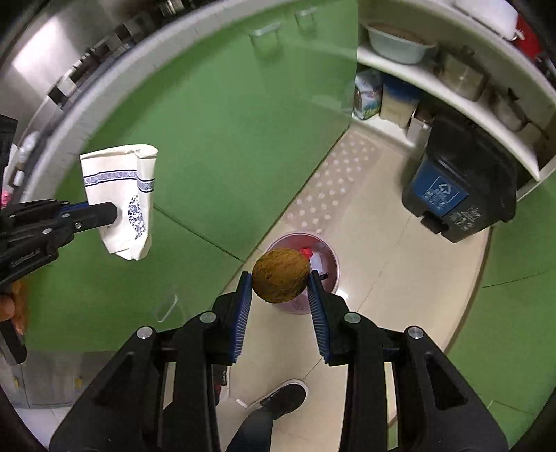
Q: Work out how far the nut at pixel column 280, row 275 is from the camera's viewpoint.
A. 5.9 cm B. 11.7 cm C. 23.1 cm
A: B.
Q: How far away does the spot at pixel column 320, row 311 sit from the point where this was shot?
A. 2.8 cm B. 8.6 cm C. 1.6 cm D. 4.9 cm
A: B.
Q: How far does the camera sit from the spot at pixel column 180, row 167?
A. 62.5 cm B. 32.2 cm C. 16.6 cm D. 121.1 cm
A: B.
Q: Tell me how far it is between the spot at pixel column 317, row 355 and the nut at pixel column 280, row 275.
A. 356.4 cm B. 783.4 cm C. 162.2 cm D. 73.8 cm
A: D.
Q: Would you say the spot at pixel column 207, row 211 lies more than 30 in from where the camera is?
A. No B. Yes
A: A.
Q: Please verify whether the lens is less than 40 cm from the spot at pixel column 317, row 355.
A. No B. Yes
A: A.
